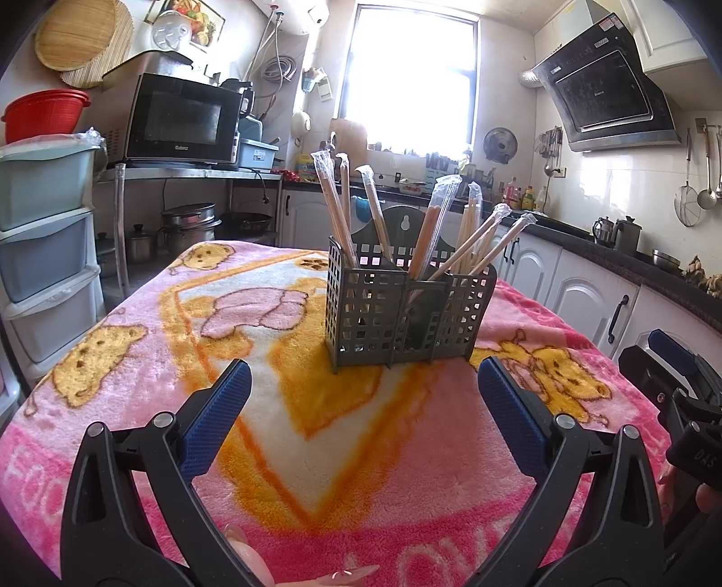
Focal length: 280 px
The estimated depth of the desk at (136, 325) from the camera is 26.6 centimeters.
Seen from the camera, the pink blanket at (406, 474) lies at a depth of 16.2 centimeters.
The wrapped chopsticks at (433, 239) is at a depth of 22.2 centimeters.
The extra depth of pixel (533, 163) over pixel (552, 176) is 25.2 centimeters.
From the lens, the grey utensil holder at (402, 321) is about 27.1 centimeters away.
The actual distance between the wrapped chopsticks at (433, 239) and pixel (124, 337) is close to 35.6 centimeters.
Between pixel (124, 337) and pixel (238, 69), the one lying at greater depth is pixel (238, 69).
